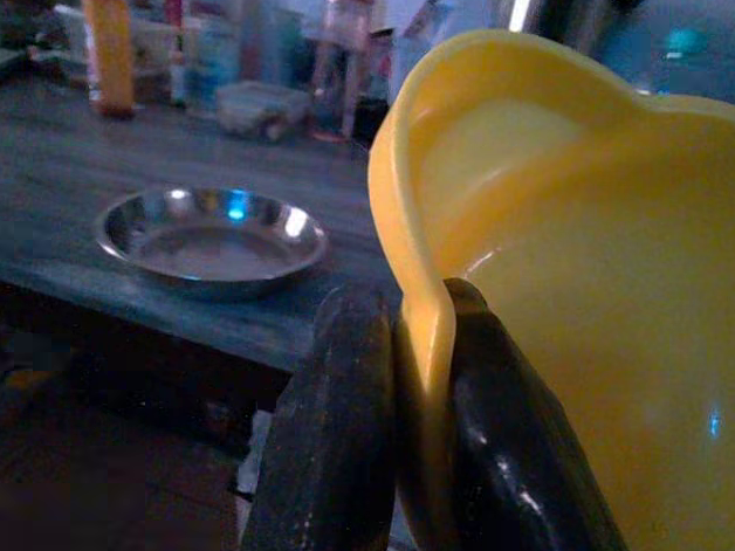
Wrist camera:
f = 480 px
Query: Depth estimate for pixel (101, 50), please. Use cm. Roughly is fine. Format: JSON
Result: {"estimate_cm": 60}
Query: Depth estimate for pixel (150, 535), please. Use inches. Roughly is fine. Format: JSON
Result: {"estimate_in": 33}
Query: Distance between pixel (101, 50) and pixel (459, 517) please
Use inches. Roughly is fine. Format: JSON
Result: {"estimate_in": 28}
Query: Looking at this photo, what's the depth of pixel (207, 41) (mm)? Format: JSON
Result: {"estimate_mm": 700}
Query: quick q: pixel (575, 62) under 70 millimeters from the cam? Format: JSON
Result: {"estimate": false}
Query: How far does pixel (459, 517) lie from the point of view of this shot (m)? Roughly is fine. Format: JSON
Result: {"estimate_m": 0.06}
